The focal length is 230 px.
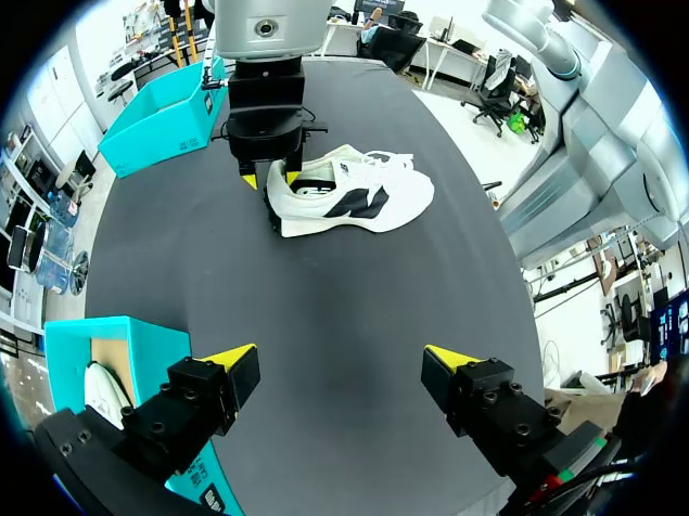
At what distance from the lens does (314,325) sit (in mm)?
315

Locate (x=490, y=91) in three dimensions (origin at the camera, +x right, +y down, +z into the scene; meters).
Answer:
(1.772, -2.024, 1.784)

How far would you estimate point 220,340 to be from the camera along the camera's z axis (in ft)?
0.935

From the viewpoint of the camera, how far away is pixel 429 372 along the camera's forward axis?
0.107m

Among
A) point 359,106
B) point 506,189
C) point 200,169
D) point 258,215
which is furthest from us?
point 506,189

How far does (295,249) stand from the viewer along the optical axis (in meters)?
0.356

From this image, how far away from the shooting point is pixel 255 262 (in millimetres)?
339

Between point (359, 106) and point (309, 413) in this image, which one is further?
point (359, 106)

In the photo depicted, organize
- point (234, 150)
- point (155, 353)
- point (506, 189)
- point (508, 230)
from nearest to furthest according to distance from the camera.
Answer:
point (234, 150), point (155, 353), point (508, 230), point (506, 189)

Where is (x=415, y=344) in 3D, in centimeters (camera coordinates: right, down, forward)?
(10.8, 13.1, 32.2)

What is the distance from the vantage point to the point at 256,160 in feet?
0.576

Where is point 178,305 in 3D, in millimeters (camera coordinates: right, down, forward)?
(-266, 74, 292)

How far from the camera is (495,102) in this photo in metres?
1.810

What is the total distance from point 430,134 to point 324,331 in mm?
568

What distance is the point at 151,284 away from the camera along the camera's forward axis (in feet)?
0.966

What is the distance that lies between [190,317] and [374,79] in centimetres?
91.9

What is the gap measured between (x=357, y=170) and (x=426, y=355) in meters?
0.272

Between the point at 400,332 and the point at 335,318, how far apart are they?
101mm

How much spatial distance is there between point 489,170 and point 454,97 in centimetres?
159.1

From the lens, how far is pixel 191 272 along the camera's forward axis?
0.316m

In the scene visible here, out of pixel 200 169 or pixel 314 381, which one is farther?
pixel 200 169

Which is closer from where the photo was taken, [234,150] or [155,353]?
[234,150]

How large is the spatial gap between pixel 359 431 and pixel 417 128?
700 mm
